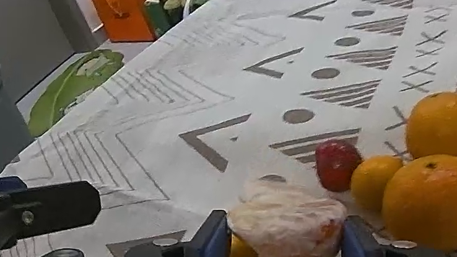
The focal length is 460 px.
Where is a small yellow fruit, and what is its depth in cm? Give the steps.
Position in the image: (369, 179)
Opposite edges: (359, 205), (384, 155)
Size in the image = √((384 - 359)² + (205 - 155)²) = 56 px
Real size ≈ 2.5 cm
Depth = focal length · real size / size in the image = 460 · 2.5 / 56 = 20.5 cm
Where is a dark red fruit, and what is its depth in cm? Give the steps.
Position in the image: (339, 160)
Opposite edges: (338, 140), (338, 191)
Size in the image = 191 - 140 = 51 px
Real size ≈ 2.5 cm
Depth = focal length · real size / size in the image = 460 · 2.5 / 51 = 22.5 cm
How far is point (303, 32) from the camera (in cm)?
36.6
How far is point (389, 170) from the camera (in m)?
0.20
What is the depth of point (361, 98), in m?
0.27
